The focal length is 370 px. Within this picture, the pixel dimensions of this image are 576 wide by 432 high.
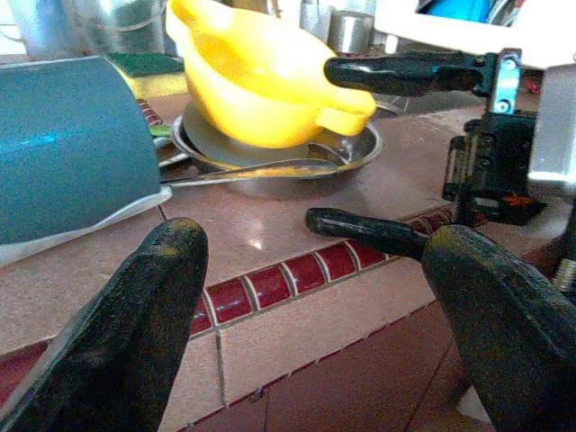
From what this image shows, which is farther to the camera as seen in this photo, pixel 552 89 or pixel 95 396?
pixel 552 89

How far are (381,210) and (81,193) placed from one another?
163 millimetres

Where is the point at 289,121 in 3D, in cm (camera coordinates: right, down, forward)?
(-0.1, -5.5, 21.5)

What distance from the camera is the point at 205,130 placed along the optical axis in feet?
0.809

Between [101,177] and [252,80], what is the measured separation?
0.501 feet

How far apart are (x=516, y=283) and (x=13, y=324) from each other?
0.552 feet

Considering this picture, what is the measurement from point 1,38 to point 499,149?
2.054 feet

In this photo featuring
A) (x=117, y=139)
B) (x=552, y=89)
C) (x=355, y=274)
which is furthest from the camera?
(x=355, y=274)

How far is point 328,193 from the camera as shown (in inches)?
9.27

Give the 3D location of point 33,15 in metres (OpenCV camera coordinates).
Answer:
(-0.322, -0.247, 0.454)

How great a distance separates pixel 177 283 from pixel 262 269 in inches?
3.96

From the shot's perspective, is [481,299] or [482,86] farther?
[482,86]

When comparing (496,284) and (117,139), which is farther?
(117,139)

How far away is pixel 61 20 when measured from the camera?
18.48 inches

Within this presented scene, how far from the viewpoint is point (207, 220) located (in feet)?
0.672

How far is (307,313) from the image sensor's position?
185 mm

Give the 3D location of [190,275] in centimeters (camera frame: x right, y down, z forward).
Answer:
(-2.3, 1.5, 8.4)

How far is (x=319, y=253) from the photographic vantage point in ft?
0.620

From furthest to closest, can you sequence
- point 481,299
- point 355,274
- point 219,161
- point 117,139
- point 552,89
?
point 219,161 → point 355,274 → point 117,139 → point 552,89 → point 481,299

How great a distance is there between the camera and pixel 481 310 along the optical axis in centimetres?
7.5

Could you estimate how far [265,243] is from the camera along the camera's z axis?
19.2 centimetres

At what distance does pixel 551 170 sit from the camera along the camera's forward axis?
117 mm

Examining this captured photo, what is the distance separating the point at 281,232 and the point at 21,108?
0.128 m
